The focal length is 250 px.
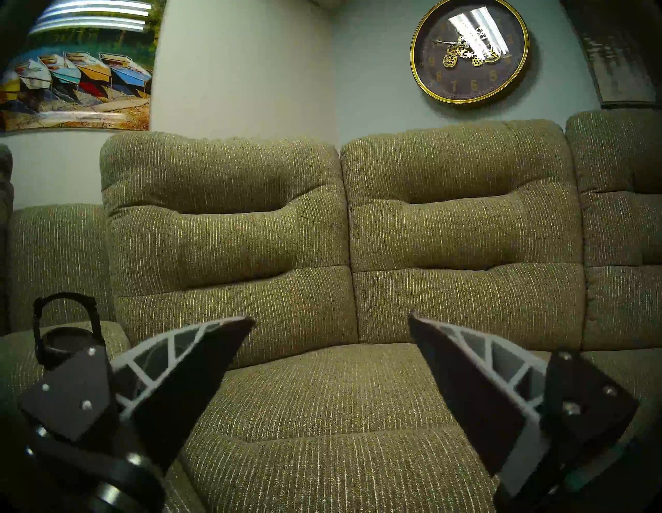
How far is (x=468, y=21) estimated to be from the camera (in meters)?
0.946

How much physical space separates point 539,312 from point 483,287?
5.64 inches

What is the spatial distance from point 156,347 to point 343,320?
0.648 metres

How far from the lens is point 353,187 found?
2.599 feet

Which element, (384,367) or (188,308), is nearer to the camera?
(384,367)

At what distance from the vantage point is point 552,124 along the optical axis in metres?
0.633

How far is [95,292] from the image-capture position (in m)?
0.548

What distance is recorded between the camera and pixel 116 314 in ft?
1.752

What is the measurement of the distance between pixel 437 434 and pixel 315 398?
0.194 meters

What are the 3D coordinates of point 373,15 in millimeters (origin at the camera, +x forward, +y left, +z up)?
(1360, -291, 1495)

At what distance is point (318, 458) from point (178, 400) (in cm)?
29.9

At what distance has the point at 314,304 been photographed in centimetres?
65.2

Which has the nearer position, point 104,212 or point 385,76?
point 104,212

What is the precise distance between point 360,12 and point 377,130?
869 mm

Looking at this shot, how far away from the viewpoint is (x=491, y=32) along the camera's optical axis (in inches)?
35.10

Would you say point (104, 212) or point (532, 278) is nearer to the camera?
point (532, 278)

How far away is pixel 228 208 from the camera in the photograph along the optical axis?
2.309 feet

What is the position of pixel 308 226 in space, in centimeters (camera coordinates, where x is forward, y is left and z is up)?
(70.2, 5.2, 7.1)

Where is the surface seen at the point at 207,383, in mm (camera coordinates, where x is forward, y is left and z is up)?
(73, 37, -41)

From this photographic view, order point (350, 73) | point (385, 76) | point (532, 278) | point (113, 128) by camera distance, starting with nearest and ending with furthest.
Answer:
point (532, 278)
point (113, 128)
point (385, 76)
point (350, 73)

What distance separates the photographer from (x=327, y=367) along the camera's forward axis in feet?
1.688

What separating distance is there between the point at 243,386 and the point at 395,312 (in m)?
0.413

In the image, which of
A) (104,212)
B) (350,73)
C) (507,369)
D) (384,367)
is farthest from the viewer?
(350,73)
